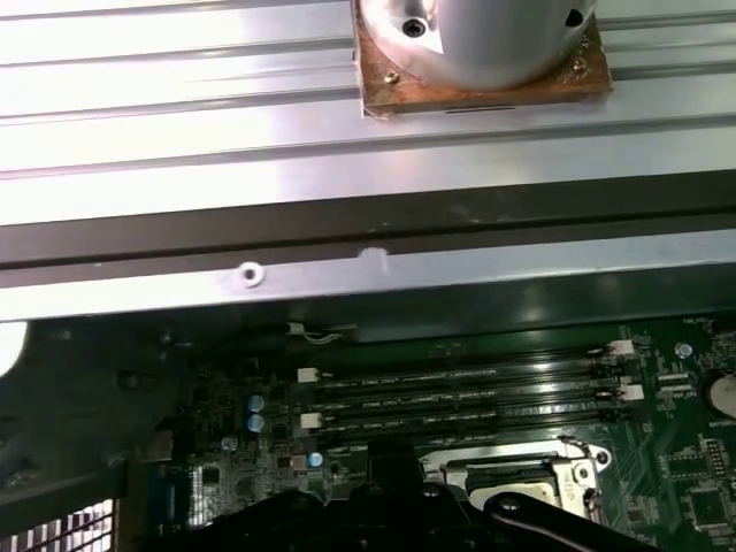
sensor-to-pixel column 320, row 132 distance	0.283 m
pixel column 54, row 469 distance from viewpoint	0.126 m
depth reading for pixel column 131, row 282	0.085 m
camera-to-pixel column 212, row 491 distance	0.212 m
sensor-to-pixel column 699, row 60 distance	0.295 m
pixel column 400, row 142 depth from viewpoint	0.282 m
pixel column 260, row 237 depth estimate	0.085 m
